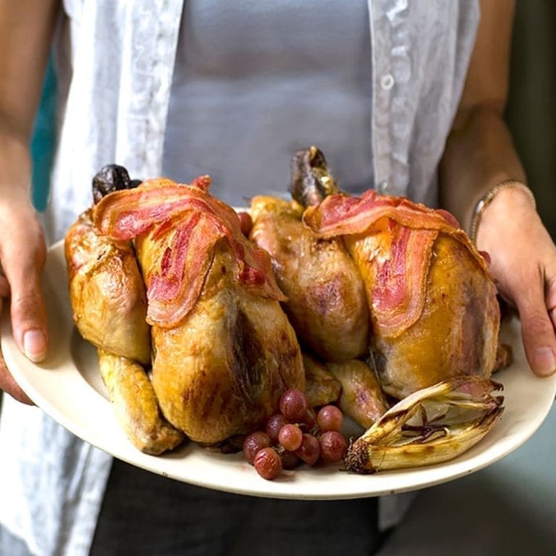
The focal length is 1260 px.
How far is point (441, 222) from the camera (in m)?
0.894
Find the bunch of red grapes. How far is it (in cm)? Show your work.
Pixel: (296, 436)
Edge pixels: (245, 457), (342, 418)
Apparent size = sqrt((342 - 245)**2 + (457 - 418)**2) = 105 px
Real size ~ 6.9 cm
Depth = focal length * real size / apparent size = 1260 * 6.9 / 105 = 82.8 cm
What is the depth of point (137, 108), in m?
1.092
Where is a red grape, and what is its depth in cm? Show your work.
Pixel: (268, 463)
Edge pixels: (263, 448), (272, 478)
Apparent size = sqrt((272 - 263)**2 + (478 - 448)**2) = 31 px
Real size ~ 2.0 cm
Depth = focal length * real size / apparent size = 1260 * 2.0 / 31 = 81.3 cm
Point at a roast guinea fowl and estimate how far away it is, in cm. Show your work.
Pixel: (394, 299)
Edge pixels: (290, 186), (494, 418)
Apparent size = sqrt((494 - 290)**2 + (418 - 186)**2) = 309 px
Real size ~ 21.7 cm
Depth = focal length * real size / apparent size = 1260 * 21.7 / 309 = 88.5 cm
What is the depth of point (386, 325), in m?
0.874
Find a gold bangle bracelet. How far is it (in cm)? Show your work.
Pixel: (491, 198)
Edge pixels: (469, 229), (523, 182)
Apparent size = sqrt((523 - 469)**2 + (229 - 182)**2) = 72 px
Real size ~ 6.5 cm
Depth = focal length * real size / apparent size = 1260 * 6.5 / 72 = 113.8 cm
